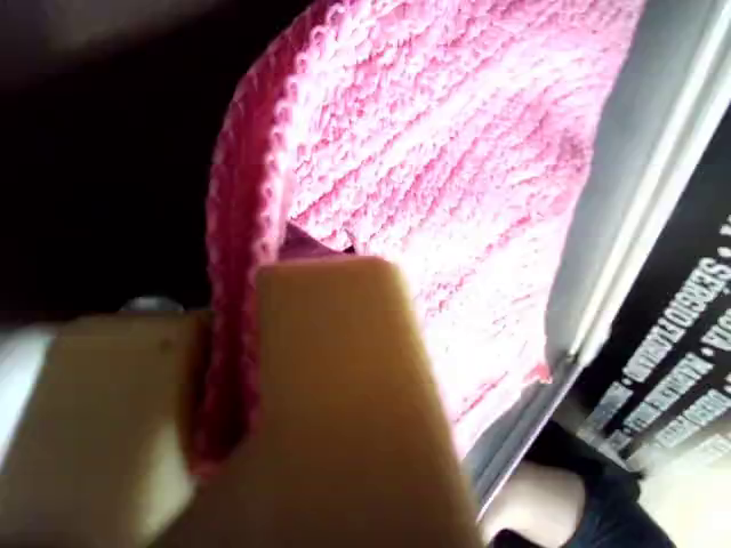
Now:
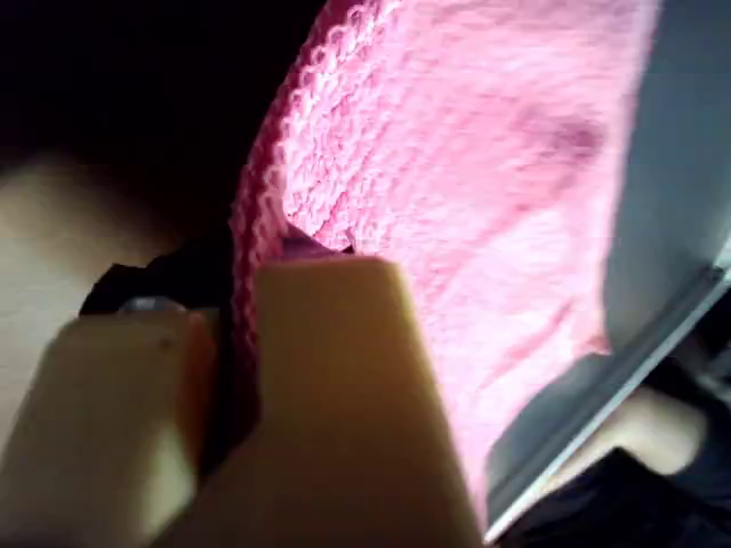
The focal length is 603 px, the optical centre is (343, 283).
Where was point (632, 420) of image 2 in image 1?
[516, 502]
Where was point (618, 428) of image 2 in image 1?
[502, 509]
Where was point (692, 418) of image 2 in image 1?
[572, 487]
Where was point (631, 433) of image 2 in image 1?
[516, 514]
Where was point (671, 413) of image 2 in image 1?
[551, 486]
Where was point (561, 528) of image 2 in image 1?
out of view
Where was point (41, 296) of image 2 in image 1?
out of view
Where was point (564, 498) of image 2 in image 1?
out of view
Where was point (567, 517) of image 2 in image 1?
out of view
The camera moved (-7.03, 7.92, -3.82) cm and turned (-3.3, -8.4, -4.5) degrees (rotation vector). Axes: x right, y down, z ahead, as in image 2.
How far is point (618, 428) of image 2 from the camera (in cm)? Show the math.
Same point in image 1: (502, 509)
Lens distortion: small
Corrected for the turn = (502, 509) rotated by (3.3, 8.4, 4.5) degrees = (579, 496)
Shift in y = 496 - 428 = 68 px
Pixels from centre = 496 - 283 = 213 px
Depth = (focal length × move down - pixels from centre × move ahead) / shift = (603 × 7.92 - 213 × (-3.82)) / 68 = (4775.76 - (-813.66)) / 68 = 5589.42 / 68 = 82.2 cm
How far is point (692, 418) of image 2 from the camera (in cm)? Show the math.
Same point in image 1: (572, 487)
Lens distortion: small
Corrected for the turn = (572, 487) rotated by (3.3, 8.4, 4.5) degrees = (657, 483)
Shift in y = 483 - 418 = 65 px
Pixels from centre = 483 - 283 = 200 px
Depth = (focal length × move down - pixels from centre × move ahead) / shift = (603 × 7.92 - 200 × (-3.82)) / 65 = (4775.76 - (-764)) / 65 = 5539.76 / 65 = 85.2 cm
